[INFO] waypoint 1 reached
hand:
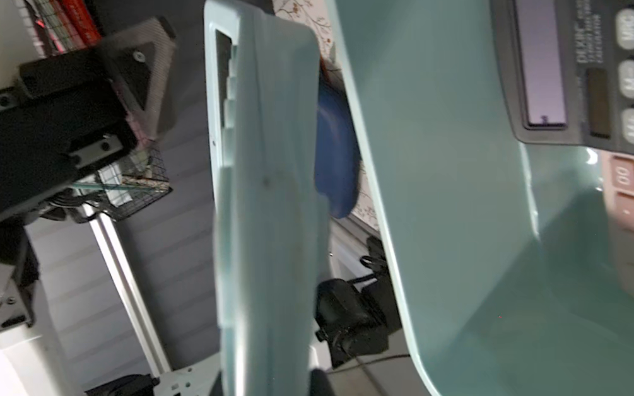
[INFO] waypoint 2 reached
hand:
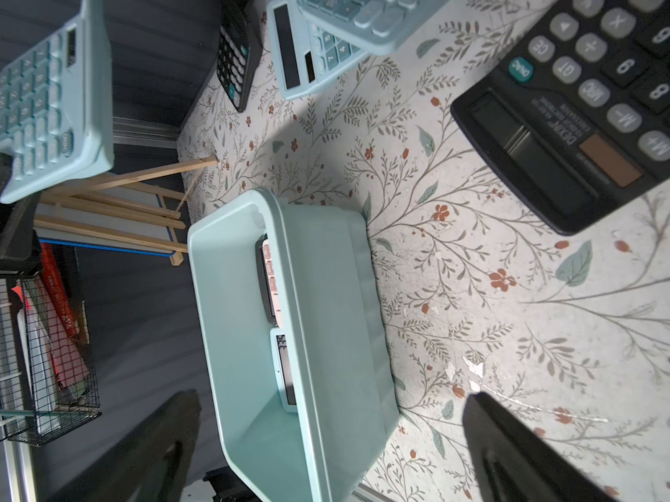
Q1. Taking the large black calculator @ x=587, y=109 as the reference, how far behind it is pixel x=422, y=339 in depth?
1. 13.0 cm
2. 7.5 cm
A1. 1. 13.0 cm

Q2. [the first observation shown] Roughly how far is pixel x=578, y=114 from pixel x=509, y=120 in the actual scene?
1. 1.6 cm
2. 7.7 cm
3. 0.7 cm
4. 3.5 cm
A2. 4. 3.5 cm

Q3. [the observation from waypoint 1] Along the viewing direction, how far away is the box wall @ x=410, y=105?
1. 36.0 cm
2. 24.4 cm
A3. 2. 24.4 cm

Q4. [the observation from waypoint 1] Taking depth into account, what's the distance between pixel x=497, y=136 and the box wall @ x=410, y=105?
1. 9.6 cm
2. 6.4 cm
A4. 2. 6.4 cm

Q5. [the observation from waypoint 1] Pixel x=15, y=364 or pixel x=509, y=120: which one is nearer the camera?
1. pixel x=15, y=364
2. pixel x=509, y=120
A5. 2. pixel x=509, y=120

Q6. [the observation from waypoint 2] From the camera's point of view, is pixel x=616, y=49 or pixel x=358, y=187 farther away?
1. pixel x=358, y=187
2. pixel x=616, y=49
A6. 1. pixel x=358, y=187

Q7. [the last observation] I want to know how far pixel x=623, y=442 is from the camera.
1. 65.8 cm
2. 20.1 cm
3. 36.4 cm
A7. 2. 20.1 cm

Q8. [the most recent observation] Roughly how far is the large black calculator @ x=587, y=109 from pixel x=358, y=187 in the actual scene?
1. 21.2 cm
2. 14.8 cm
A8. 1. 21.2 cm

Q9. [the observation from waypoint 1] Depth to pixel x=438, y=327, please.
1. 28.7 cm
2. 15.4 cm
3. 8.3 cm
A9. 1. 28.7 cm

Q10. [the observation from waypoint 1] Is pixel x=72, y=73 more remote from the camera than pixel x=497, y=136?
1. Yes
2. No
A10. 2. No

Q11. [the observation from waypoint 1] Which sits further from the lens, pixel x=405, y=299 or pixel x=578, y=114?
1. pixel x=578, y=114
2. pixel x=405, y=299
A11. 2. pixel x=405, y=299

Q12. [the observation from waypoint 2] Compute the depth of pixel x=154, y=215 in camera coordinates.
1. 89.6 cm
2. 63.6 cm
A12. 2. 63.6 cm

